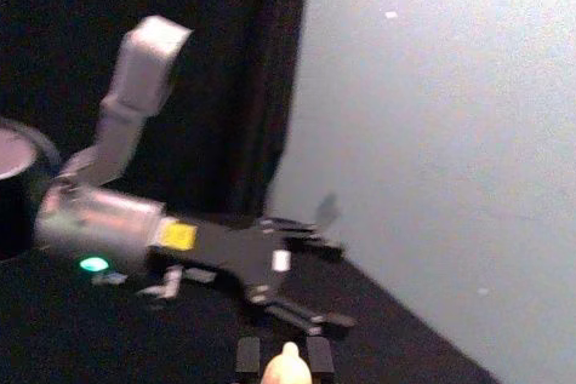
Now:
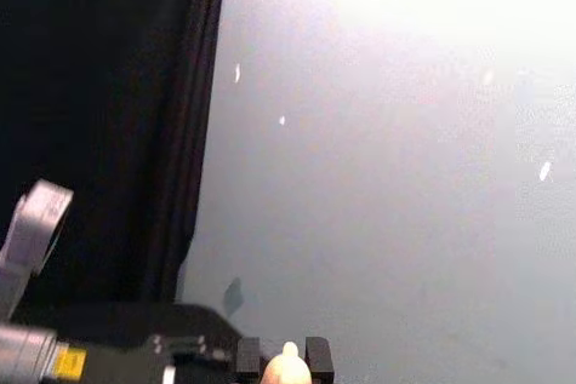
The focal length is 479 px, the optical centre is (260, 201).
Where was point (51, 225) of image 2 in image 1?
[167, 57]
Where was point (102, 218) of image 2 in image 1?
[193, 130]
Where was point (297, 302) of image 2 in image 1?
[402, 213]
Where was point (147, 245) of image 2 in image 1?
[237, 159]
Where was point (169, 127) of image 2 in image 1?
[261, 34]
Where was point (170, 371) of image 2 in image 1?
[281, 253]
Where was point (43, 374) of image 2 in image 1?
[152, 244]
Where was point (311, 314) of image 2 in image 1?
[418, 225]
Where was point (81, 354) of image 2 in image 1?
[191, 229]
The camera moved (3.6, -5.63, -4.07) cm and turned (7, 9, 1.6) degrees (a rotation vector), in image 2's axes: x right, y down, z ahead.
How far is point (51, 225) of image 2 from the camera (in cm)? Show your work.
Same point in image 1: (167, 57)
Lens distortion: small
Corrected for the turn = (167, 57) rotated by (-7, -9, -1.6) degrees = (86, 118)
Disparity in y = 118 - 225 = -107 px
Pixels from centre = 118 - 201 = -83 px
Depth = (focal length * move down - pixels from centre * move ahead) / disparity = (479 * (-5.63) - (-83) * (-4.07)) / (-107) = (-2696.77 - 337.81) / (-107) = -3034.58 / (-107) = 28.4 cm
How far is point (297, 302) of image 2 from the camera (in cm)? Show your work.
Same point in image 1: (402, 213)
Lens distortion: small
Corrected for the turn = (402, 213) rotated by (-7, -9, -1.6) degrees = (325, 268)
Disparity in y = 268 - 302 = -34 px
Pixels from centre = 268 - 201 = 67 px
Depth = (focal length * move down - pixels from centre * move ahead) / disparity = (479 * (-5.63) - 67 * (-4.07)) / (-34) = (-2696.77 - (-272.69)) / (-34) = -2424.08 / (-34) = 71.3 cm
